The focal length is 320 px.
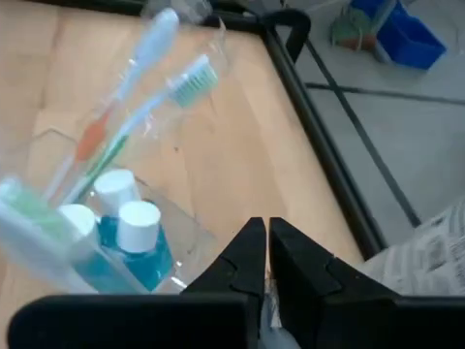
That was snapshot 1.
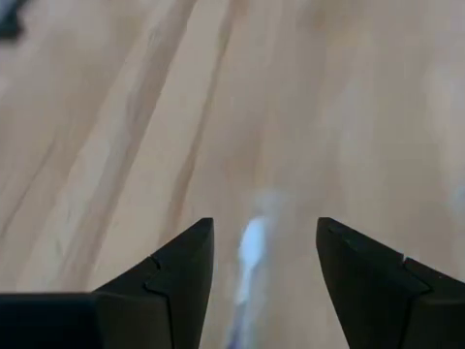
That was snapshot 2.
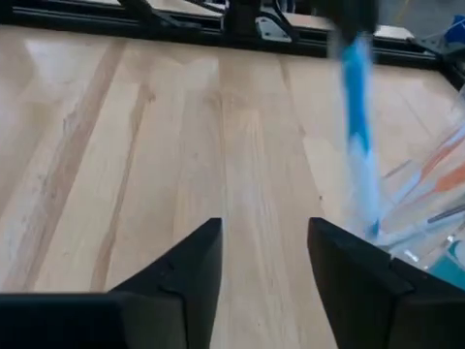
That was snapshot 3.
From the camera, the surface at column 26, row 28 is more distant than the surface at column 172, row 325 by 0.407 meters.
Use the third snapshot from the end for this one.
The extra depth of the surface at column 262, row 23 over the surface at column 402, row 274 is 0.369 meters.
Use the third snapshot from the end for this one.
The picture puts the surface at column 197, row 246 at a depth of 0.267 meters.
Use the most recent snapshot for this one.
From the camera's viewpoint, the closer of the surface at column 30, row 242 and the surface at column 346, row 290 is the surface at column 346, row 290.
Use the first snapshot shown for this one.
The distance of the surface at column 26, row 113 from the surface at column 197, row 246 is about 0.212 meters.
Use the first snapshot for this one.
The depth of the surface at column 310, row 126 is 0.392 meters.
